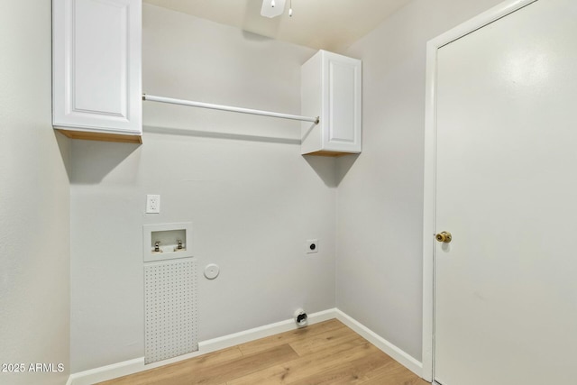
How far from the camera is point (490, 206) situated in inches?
51.5

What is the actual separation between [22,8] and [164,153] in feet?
3.05

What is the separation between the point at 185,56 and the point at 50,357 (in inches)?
75.8

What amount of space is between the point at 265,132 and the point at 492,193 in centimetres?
156

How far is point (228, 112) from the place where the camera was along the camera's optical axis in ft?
6.48

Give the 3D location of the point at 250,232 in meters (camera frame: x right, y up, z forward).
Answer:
(-0.31, -0.32, 2.05)

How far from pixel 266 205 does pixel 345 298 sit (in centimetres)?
113

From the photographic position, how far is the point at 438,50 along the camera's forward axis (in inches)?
60.6

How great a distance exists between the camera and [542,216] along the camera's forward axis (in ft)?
3.70

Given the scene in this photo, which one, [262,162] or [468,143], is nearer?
[468,143]

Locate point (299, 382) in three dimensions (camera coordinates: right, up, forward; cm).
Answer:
(7, -120, 160)

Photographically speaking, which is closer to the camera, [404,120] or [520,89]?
[520,89]

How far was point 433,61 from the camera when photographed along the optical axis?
5.12 ft

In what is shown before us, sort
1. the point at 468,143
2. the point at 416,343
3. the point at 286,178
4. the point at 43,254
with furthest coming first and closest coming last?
the point at 286,178, the point at 416,343, the point at 468,143, the point at 43,254

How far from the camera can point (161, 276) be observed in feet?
5.74

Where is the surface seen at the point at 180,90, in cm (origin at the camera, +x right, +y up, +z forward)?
(-78, 74, 183)

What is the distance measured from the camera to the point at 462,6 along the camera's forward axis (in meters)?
1.43

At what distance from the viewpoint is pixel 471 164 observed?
138 cm

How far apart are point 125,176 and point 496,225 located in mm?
2187

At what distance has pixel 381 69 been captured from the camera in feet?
6.38

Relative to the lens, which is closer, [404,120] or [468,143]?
[468,143]

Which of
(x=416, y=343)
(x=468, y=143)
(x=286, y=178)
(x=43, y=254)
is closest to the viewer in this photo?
(x=43, y=254)

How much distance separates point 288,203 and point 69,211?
1483 millimetres
